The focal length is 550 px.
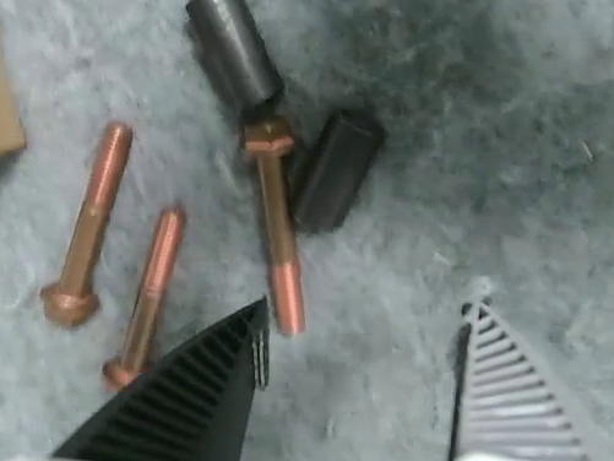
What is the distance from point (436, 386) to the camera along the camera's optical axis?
20.0 cm

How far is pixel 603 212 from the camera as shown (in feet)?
0.550

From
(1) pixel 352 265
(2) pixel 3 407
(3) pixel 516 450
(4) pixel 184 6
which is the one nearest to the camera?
(3) pixel 516 450

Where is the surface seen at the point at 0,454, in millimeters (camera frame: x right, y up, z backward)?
(-137, -100, -247)

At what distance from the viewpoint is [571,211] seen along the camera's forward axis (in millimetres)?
169

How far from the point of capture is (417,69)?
0.529 ft

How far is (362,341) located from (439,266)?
39 mm

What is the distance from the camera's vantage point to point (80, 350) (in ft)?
0.718

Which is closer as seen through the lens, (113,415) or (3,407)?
(113,415)

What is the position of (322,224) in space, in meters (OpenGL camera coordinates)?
(0.005, 0.002, -0.169)

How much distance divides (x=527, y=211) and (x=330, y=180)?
0.062 m

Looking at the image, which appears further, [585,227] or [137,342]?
[137,342]

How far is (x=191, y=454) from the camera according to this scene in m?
0.083

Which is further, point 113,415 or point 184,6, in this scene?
point 184,6

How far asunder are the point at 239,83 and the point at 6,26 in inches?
3.30

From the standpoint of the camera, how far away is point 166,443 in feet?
0.278

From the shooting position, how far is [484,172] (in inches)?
6.65

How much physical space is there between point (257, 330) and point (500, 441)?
0.055m

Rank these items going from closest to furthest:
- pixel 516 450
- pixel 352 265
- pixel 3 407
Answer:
1. pixel 516 450
2. pixel 352 265
3. pixel 3 407

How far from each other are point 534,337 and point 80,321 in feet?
0.523

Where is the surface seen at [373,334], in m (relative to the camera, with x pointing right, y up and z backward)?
(0.023, -0.036, -0.196)

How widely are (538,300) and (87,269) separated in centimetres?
15.4

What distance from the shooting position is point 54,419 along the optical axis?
0.768ft
